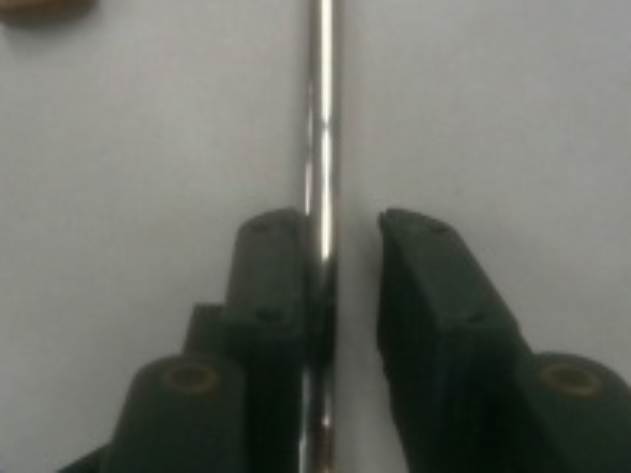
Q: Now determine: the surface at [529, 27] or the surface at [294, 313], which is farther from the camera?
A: surface at [529, 27]
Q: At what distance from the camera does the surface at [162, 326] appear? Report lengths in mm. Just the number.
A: 114
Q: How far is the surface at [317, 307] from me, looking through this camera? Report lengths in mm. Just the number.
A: 99
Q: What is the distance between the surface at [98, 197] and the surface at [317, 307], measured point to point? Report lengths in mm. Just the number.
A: 42
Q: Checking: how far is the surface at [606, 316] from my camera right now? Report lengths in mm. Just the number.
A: 116
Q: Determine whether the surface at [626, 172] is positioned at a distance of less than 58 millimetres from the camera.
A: no
